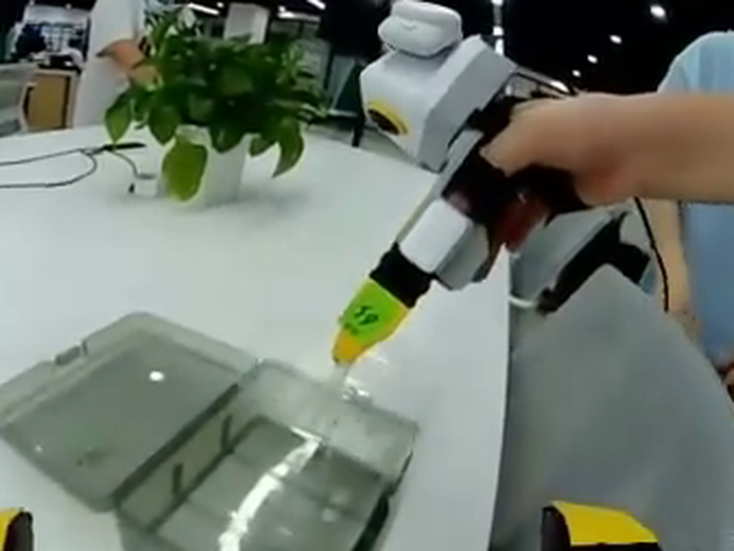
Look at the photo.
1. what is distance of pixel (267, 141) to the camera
The estimated depth of pixel (267, 141) from the camera is 683 mm.
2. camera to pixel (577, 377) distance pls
The distance from the camera to pixel (577, 377) is 386 mm.
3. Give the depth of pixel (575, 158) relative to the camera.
The estimated depth of pixel (575, 158) from the camera is 208 mm.
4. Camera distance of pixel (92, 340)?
The depth at pixel (92, 340) is 279 mm.
